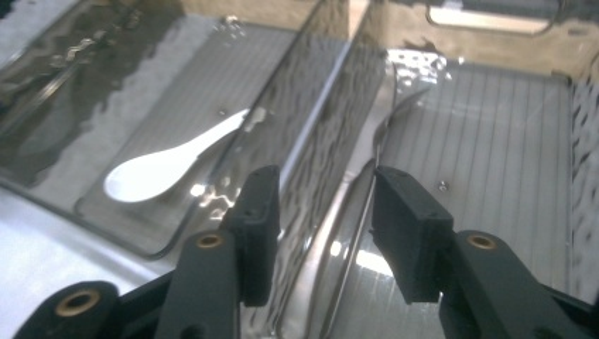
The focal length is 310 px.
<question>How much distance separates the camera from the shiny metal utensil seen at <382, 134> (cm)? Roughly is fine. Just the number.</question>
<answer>24</answer>
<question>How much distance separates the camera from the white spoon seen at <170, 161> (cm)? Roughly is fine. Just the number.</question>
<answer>24</answer>
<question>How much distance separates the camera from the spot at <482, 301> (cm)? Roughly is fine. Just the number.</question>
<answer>5</answer>
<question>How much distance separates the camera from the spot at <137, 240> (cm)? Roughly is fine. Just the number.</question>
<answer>23</answer>
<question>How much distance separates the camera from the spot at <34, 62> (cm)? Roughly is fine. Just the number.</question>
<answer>24</answer>
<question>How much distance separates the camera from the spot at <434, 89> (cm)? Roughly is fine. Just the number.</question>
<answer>25</answer>
